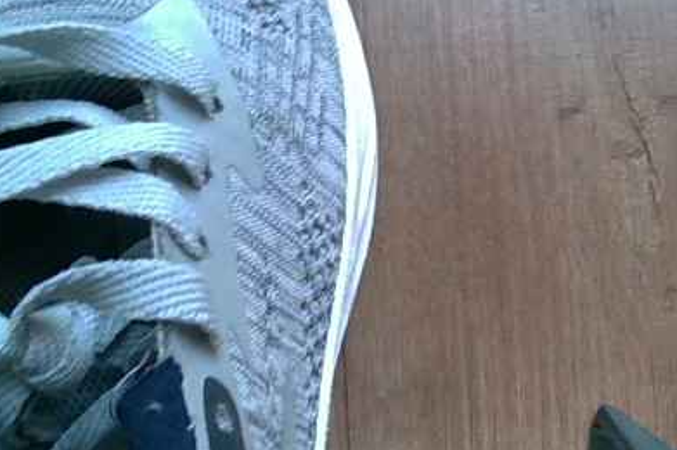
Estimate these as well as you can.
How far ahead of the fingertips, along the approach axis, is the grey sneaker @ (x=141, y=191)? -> 0.6 in.
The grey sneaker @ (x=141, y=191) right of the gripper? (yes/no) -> No.
